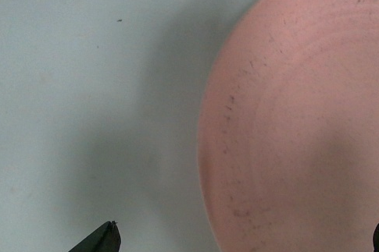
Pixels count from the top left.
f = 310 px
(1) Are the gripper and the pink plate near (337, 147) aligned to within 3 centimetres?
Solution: no
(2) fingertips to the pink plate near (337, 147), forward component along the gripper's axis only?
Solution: 7 centimetres
